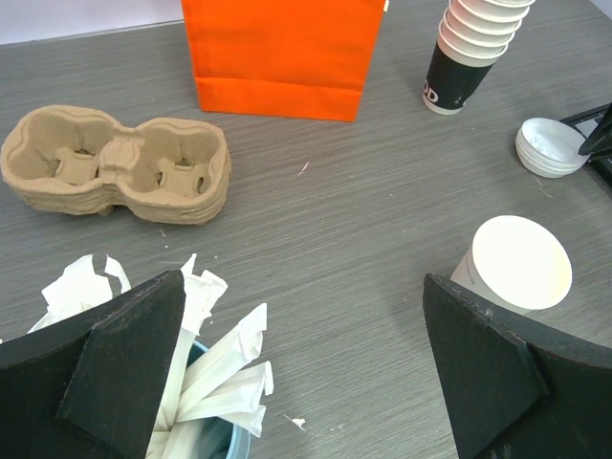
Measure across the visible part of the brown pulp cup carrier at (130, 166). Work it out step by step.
True size ≈ 21.9 cm
Edge pixels: (0, 152), (228, 178)
Size in pixels = √((228 - 0)² + (178 - 152)²) = 229 px
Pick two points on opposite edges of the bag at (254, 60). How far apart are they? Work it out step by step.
True size ≈ 20.9 cm
Edge pixels: (192, 60), (369, 60)
Size in pixels = 369 - 192 = 177 px
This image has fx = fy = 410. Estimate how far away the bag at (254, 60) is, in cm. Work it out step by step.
Depth = focal length × true size / size in pixels = 410 × 20.9 / 177 = 48.4 cm
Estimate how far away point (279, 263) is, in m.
0.45
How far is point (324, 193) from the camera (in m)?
0.51
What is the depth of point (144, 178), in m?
0.43
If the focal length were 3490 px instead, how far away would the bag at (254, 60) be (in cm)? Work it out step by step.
Depth = focal length × true size / size in pixels = 3490 × 20.9 / 177 = 412.1 cm
